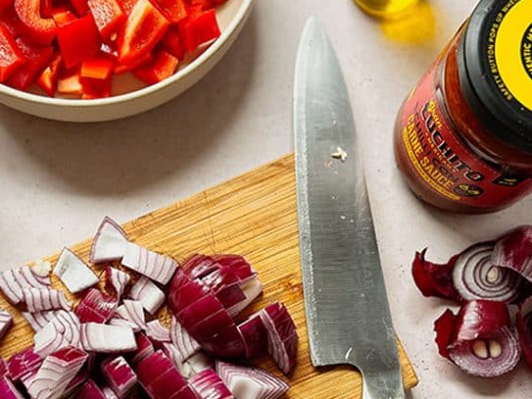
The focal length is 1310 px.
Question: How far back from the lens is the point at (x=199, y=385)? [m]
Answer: 0.70 metres

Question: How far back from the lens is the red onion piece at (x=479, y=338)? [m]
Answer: 0.72 metres

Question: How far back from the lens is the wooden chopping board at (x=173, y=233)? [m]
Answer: 0.73 metres

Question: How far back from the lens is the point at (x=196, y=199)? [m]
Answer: 0.73 metres

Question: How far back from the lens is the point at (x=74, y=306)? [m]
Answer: 0.73 metres

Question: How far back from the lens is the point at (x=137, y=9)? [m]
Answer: 0.70 metres

